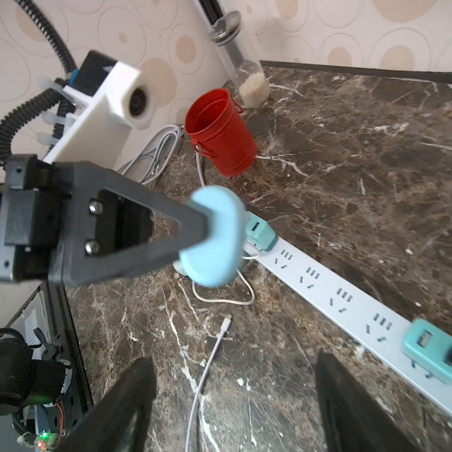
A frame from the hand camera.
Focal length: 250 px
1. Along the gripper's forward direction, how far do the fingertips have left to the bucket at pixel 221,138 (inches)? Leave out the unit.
15.1
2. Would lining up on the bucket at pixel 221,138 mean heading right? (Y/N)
N
